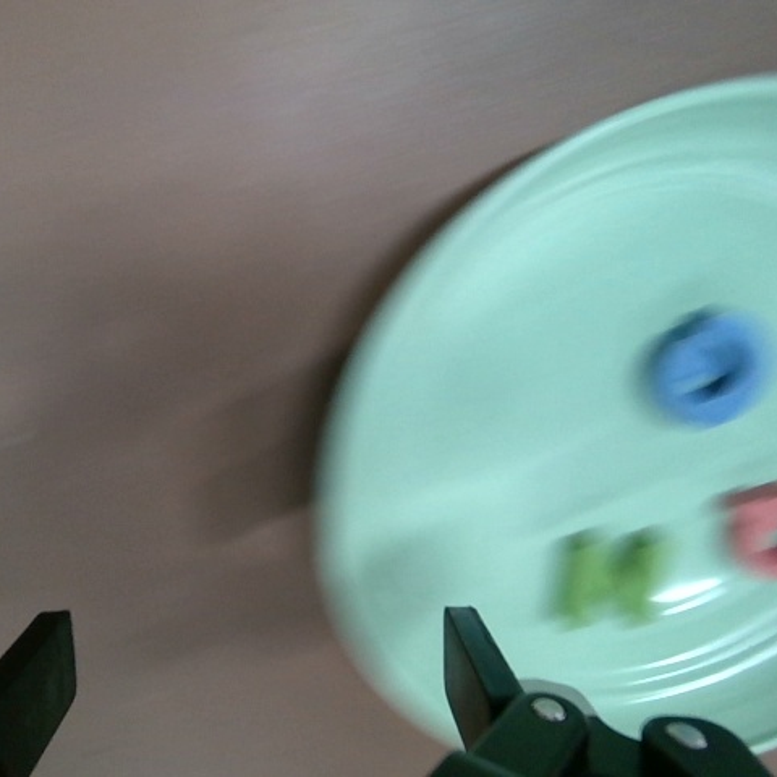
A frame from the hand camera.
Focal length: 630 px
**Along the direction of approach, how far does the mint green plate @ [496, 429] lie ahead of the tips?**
For the fingertips to be even with the mint green plate @ [496, 429], the arm must advance 2.0 centimetres.

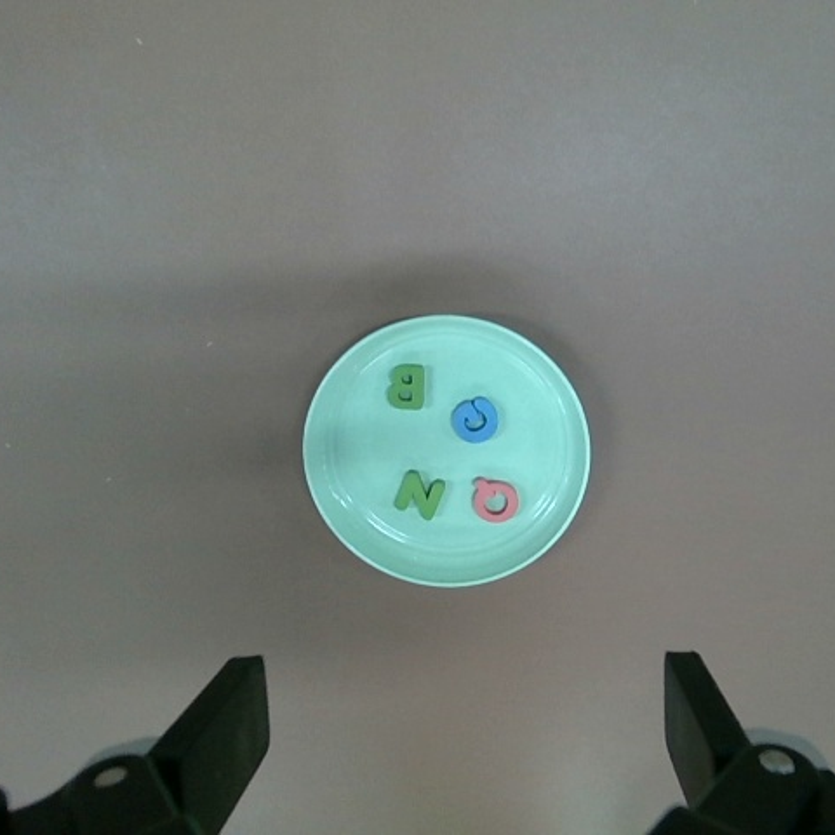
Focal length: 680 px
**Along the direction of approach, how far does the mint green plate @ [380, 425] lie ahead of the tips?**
For the fingertips to be even with the mint green plate @ [380, 425], the arm must advance 32.2 centimetres.

